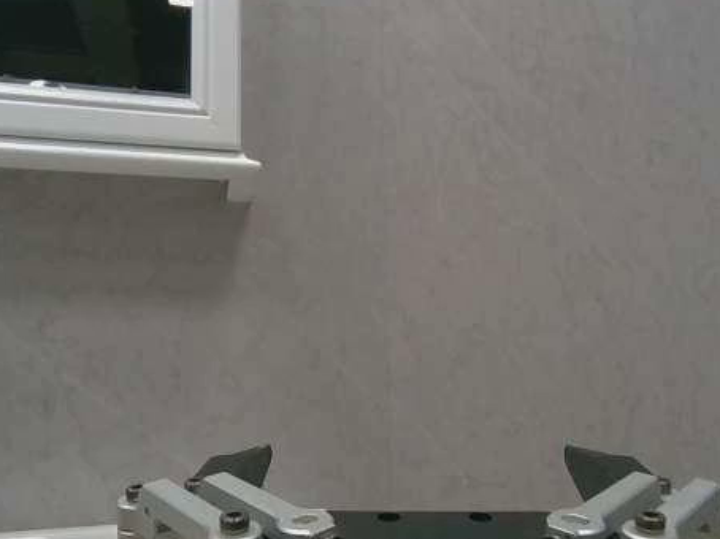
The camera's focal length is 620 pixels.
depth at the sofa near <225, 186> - Sofa not visible
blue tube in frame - N
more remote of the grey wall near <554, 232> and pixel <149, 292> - The grey wall near <554, 232>
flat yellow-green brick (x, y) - Not visible
